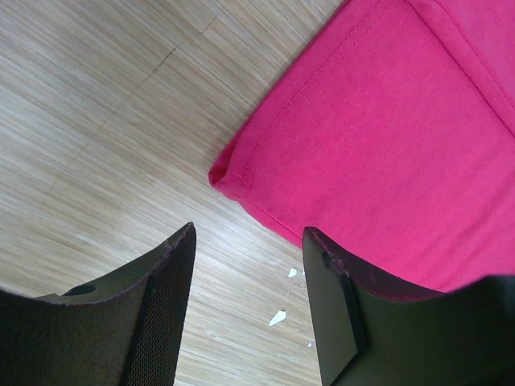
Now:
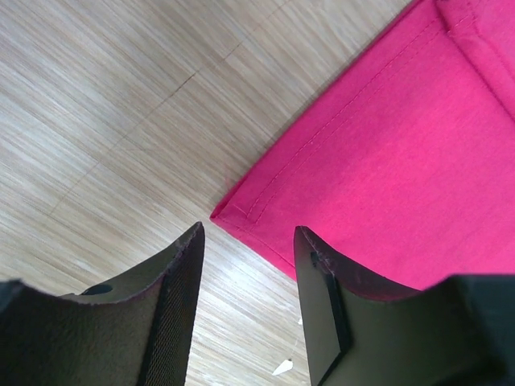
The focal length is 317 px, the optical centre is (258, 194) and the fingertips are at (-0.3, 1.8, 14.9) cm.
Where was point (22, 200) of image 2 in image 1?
[20, 181]
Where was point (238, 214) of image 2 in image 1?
[237, 182]
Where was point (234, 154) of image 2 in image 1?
[218, 123]
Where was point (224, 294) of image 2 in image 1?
[219, 255]
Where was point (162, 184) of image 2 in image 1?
[153, 156]
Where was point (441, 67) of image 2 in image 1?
[401, 30]
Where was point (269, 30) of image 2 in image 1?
[242, 3]
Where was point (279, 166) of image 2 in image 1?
[261, 132]
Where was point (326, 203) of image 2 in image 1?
[305, 164]
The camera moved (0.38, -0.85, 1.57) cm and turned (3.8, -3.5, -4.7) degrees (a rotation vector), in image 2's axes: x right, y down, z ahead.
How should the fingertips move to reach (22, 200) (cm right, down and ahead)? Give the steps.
Match in image 1: (20, 181)
Lens distortion: small
Without the rotation = (20, 181) rotated by (-3.8, 3.5, 4.7) degrees = (50, 184)
Shift in x = 50 - 22 = 28 px
Pixels from centre = 50 - 258 = -208 px
Depth = (focal length * move right - pixels from centre * move ahead) / shift = (317 * 0.38 - (-208) * 1.57) / 28 = (120.46 - (-326.56)) / 28 = 447.02 / 28 = 16.0 cm
Right of the camera: about -12.1 cm
Down from the camera: about 0.3 cm
Offset = (right, down, depth) - fingertips = (-12.1, 0.3, 16.0) - (-0.3, 1.8, 14.9) = (-11.8, -1.5, 1.1) cm
Is that point where the fingertips would close? no
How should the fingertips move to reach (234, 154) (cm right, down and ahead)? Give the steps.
Match in image 1: (218, 123)
Lens distortion: small
Without the rotation = (218, 123) rotated by (-3.8, 3.5, 4.7) degrees = (243, 143)
Shift in y = 143 - 154 = -11 px
Pixels from centre = 143 - 194 = -51 px
Depth = (focal length * move down - pixels from centre * move ahead) / shift = (317 * (-0.85) - (-51) * 1.57) / (-11) = (-269.45 - (-80.07)) / (-11) = -189.38 / (-11) = 17.2 cm
Right of the camera = (x - centre x) * depth / focal length = (234 - 258) * 17.2 / 317 = -1.3 cm
Down from the camera = (y - centre y) * depth / focal length = (154 - 194) * 17.2 / 317 = -2.2 cm
Offset = (right, down, depth) - fingertips = (-1.3, -2.2, 17.2) - (-0.3, 1.8, 14.9) = (-1.0, -4.0, 2.3) cm
Is that point where the fingertips would close? no
